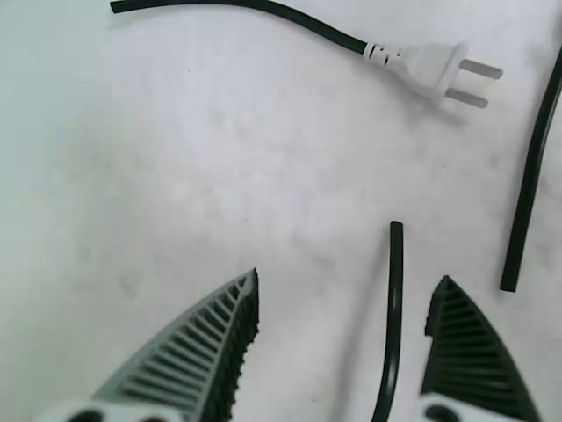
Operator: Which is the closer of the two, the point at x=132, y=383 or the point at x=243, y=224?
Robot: point at x=132, y=383
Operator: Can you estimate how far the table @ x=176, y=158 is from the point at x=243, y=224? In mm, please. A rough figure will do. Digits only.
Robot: 46
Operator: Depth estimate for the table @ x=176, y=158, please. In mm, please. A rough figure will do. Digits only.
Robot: 186
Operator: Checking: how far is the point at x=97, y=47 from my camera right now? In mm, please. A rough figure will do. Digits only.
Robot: 205
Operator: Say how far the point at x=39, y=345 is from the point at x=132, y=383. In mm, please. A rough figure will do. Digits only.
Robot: 134
